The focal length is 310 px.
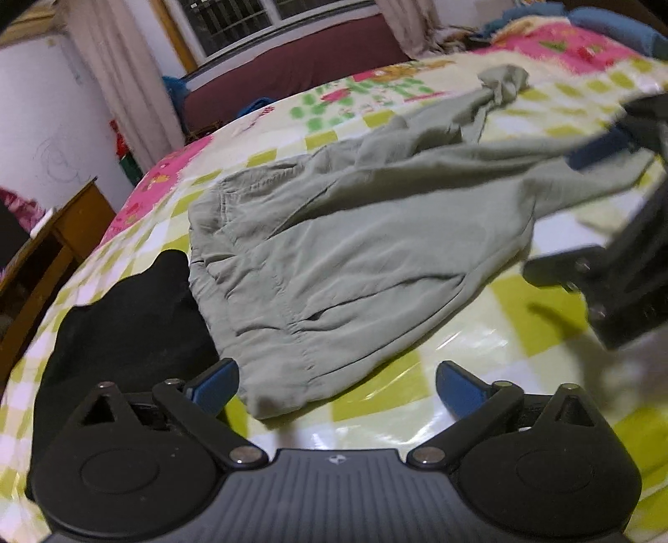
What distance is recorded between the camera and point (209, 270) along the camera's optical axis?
24.7 cm

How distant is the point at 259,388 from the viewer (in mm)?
162

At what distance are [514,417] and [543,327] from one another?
0.299ft

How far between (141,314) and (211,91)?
6.887 ft

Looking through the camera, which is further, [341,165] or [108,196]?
[108,196]

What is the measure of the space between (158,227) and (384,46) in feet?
6.30

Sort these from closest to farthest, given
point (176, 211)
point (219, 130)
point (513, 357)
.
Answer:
point (513, 357) → point (176, 211) → point (219, 130)

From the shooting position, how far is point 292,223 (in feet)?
0.86

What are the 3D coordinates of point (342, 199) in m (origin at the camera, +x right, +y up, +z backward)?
(0.005, 0.075, -0.256)

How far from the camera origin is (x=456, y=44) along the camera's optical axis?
1395mm

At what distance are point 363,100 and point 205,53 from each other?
2.06 meters

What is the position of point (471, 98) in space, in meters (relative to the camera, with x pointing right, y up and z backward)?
(0.207, 0.290, -0.379)

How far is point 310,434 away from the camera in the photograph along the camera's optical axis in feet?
0.52

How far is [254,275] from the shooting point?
22.7cm

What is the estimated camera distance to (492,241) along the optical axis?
6.99 inches

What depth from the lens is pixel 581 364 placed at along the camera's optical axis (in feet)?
0.40

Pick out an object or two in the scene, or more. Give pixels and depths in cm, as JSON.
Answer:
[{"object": "dark red sofa", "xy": [301, 79], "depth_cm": 165.9}, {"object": "black garment", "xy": [121, 309], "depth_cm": 24.5}, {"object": "checked bed cover", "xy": [535, 309], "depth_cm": 15.2}]
